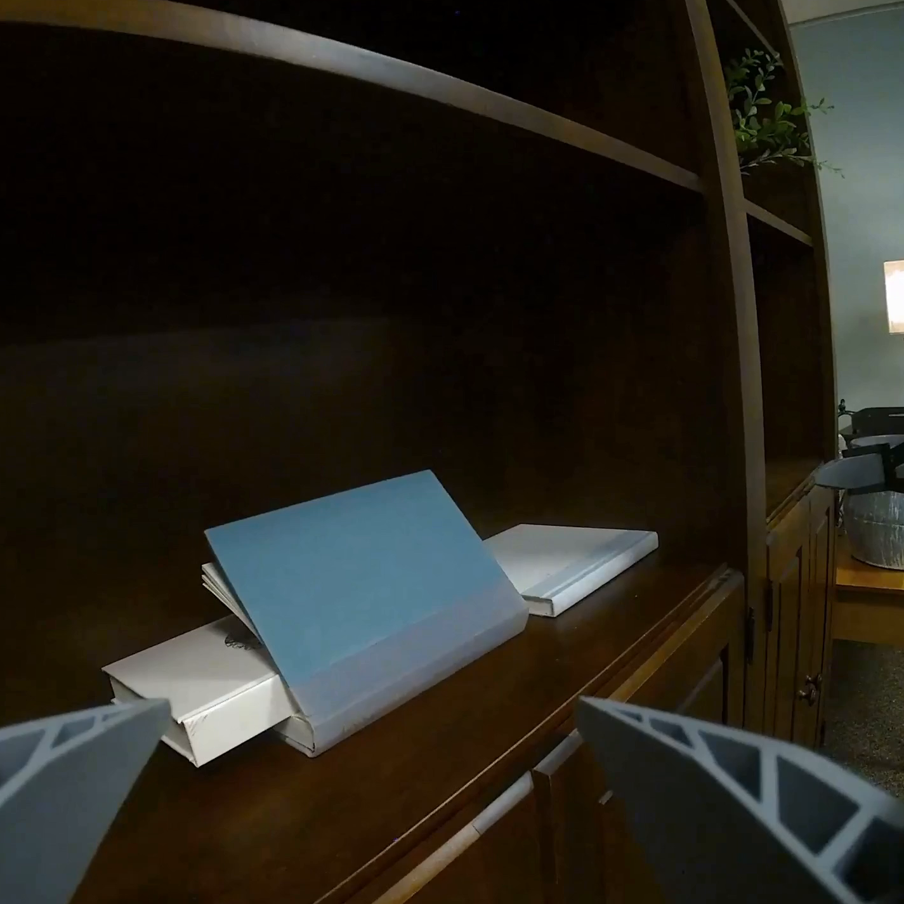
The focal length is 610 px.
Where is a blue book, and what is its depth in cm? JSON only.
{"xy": [373, 593], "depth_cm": 47.7}
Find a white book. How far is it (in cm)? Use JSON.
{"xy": [554, 566], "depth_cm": 65.4}
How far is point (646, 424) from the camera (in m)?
0.69
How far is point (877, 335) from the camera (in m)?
2.15
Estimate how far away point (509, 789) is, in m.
0.36
